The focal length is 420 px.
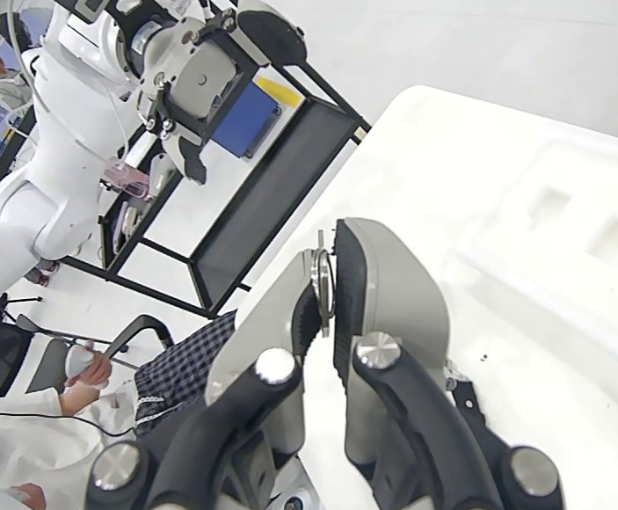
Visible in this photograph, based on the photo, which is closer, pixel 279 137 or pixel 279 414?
pixel 279 414

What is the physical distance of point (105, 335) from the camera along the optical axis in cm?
277.4

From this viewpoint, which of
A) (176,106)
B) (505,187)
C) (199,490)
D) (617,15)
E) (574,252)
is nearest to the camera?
(199,490)

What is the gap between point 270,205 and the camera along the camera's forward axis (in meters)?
1.348

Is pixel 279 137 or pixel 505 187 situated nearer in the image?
pixel 505 187

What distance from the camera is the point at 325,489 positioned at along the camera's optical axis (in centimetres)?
56.4

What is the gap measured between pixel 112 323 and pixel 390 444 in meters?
3.028

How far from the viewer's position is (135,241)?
1.148 metres

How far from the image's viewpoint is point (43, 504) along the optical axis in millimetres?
827

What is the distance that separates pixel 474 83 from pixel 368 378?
1756 mm

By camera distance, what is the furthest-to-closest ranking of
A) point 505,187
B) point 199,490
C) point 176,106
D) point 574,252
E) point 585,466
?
point 505,187 > point 574,252 > point 585,466 > point 176,106 > point 199,490

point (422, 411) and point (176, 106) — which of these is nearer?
point (422, 411)

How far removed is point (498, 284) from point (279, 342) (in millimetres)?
479

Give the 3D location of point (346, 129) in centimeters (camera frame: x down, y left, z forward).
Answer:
(-36.5, -10.4, 122.3)

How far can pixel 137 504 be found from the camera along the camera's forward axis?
0.069 meters

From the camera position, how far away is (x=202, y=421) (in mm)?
76

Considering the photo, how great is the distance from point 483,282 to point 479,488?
50.0 cm

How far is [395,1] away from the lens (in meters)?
2.222

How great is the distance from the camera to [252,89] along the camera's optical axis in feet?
6.897

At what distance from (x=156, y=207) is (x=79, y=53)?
0.760m

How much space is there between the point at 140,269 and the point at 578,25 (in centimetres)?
277.6

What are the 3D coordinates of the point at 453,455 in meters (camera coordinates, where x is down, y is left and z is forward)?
(0.034, -0.024, 0.068)

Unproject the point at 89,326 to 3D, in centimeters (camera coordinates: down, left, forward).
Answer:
(50.7, 155.1, 303.5)
